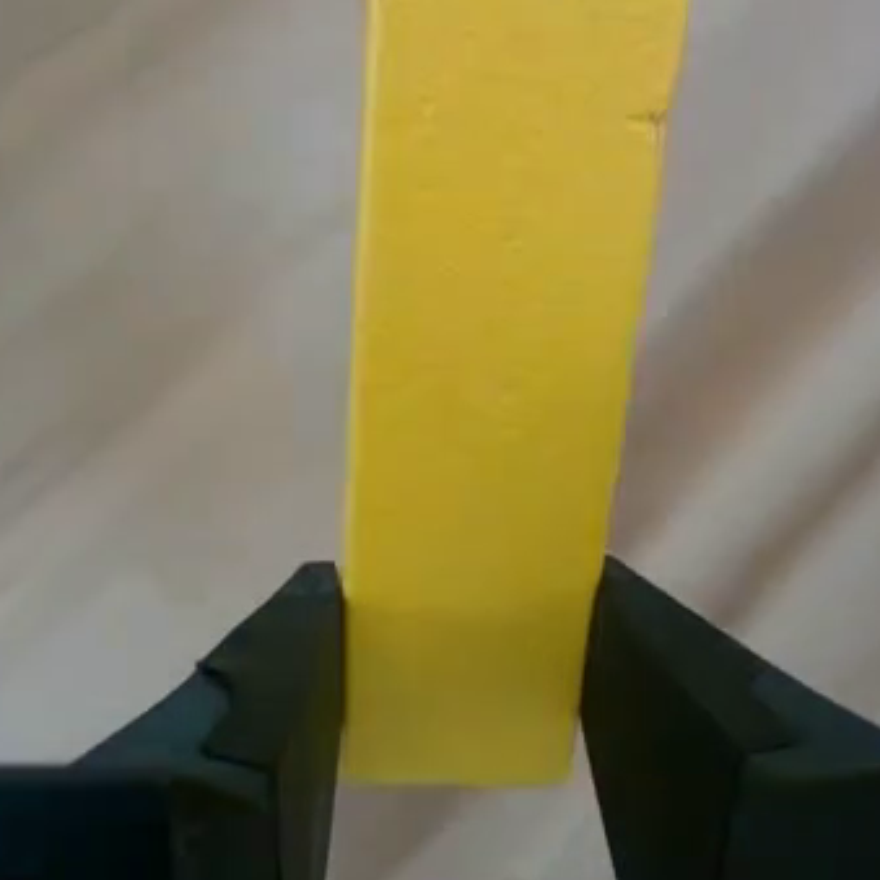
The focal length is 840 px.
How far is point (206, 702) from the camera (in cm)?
6.8
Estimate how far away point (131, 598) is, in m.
0.156
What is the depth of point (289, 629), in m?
0.083
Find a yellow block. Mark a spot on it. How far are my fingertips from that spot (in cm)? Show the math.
Where the fingertips would meet: at (460, 606), depth ≈ 11.0 cm
Yellow block: at (517, 71), depth ≈ 7.6 cm
Ahead = object depth − fingertip depth = 7.6 − 11.0 = -3.4 cm
Right of the fingertips ≈ 0.2 cm
Down from the fingertips ≈ -5.5 cm
Straight-line distance = √(ahead² + right² + down²) = √((-3.4)² + 0.2² + (-5.5)²) = 6.5 cm
